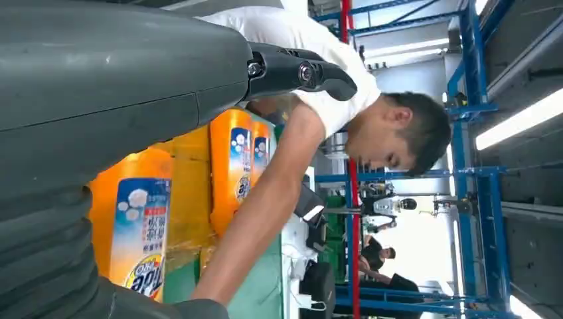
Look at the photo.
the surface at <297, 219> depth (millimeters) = 1109
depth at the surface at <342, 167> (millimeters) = 4653
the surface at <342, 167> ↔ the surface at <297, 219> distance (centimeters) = 365.4
